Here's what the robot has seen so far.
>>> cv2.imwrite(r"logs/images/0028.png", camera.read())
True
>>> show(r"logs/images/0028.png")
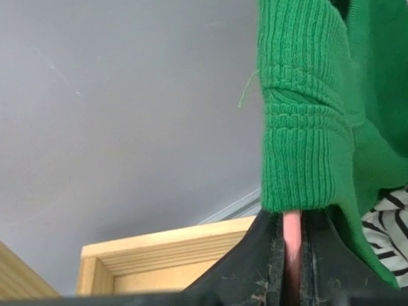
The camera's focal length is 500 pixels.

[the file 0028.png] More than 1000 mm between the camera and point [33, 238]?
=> Nope
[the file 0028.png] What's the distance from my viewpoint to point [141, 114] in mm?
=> Roughly 491 mm.
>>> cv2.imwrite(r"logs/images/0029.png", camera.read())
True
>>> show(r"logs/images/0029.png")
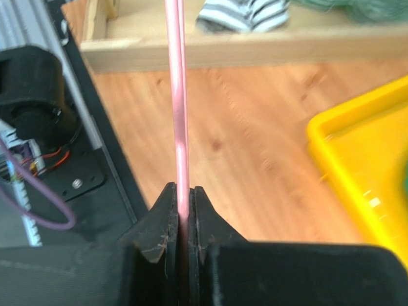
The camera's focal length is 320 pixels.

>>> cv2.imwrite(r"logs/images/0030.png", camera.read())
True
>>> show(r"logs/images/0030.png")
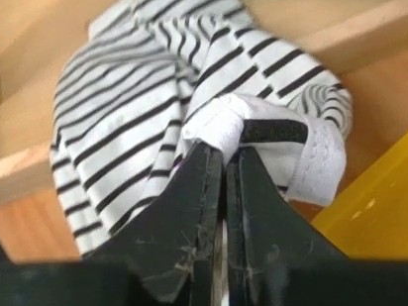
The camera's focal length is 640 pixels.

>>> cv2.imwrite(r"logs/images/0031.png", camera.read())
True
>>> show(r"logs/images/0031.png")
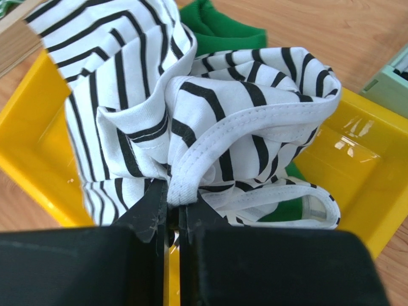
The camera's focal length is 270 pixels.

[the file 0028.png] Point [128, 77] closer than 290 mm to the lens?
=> Nope
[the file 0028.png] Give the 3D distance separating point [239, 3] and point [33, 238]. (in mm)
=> The distance is about 308 mm.
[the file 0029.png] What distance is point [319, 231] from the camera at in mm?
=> 390 mm or so.
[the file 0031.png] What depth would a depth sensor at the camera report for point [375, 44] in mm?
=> I'd estimate 299 mm.
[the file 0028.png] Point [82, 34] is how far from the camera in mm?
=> Point [82, 34] sits about 419 mm away.
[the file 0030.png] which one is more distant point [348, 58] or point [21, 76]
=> Point [21, 76].
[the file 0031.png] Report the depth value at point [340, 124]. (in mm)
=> Close to 270 mm.
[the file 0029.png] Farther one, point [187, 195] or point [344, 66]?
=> Point [344, 66] is further.
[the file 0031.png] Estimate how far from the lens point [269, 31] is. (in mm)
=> Approximately 318 mm.
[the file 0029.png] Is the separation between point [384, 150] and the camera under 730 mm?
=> Yep
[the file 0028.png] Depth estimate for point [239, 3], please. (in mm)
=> 458 mm.
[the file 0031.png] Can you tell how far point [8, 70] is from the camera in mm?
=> It's 366 mm away.
